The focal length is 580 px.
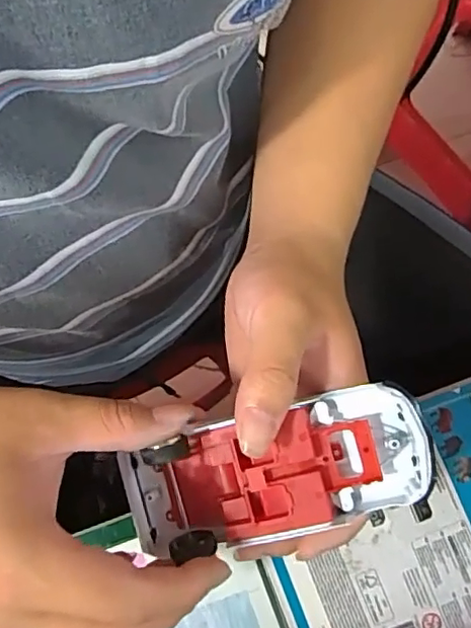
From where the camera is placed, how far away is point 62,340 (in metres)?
0.338

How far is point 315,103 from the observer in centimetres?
31.4

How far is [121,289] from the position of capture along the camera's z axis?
330mm

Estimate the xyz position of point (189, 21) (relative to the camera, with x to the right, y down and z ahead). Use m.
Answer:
(-0.017, -0.105, 0.219)

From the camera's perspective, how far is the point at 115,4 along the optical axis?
7.71 inches

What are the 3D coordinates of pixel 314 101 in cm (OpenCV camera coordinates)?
(4.1, -11.0, 31.5)

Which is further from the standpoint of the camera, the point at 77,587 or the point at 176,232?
the point at 176,232

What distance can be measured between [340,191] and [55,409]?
177 millimetres

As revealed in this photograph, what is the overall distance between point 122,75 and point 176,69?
22 mm

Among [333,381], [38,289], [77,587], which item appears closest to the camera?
[77,587]

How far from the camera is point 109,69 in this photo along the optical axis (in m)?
0.221

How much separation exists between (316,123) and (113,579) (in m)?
0.240

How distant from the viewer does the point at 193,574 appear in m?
0.209

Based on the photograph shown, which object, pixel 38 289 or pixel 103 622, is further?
pixel 38 289

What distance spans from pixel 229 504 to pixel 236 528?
11 millimetres

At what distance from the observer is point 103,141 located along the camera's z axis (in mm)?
264

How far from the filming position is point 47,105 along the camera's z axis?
9.32 inches

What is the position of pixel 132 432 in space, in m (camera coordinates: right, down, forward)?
(-0.042, 0.048, 0.231)

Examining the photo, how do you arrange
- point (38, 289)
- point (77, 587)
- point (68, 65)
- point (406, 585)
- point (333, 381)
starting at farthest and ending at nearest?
point (406, 585) > point (38, 289) > point (333, 381) > point (68, 65) > point (77, 587)

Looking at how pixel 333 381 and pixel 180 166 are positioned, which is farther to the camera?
pixel 180 166

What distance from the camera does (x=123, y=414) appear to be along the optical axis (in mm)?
231

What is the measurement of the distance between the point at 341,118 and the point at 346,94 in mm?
12

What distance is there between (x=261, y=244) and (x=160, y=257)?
0.073m
